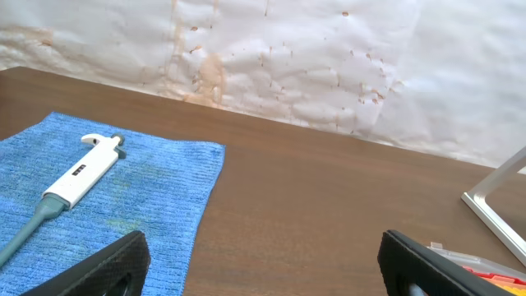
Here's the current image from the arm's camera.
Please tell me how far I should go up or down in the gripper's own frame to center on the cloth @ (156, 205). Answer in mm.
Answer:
In the gripper frame, the vertical correction needed to align with the cloth @ (156, 205) is 131 mm down.
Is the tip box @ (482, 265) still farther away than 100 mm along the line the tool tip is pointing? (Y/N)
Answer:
Y
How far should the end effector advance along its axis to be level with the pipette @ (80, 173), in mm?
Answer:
181 mm more.
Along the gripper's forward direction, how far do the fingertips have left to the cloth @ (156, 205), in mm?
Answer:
The cloth @ (156, 205): 181 mm.
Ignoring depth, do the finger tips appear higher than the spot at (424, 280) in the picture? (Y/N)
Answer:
Y.
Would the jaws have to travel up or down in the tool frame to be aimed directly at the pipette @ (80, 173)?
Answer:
To aim directly at the pipette @ (80, 173), the end effector must shift, in its own frame, down.
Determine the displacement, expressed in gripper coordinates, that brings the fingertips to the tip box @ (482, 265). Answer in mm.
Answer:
The gripper should go 286 mm to the right, 221 mm down and 194 mm forward.
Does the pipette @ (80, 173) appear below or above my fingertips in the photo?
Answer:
The pipette @ (80, 173) appears above the fingertips in the photo.
